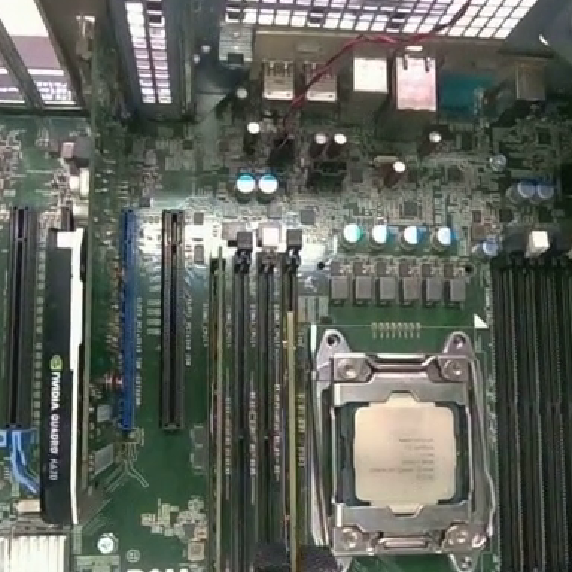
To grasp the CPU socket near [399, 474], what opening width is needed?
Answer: Approximately 7.5 centimetres
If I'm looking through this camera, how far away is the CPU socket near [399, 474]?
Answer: Approximately 24.2 centimetres
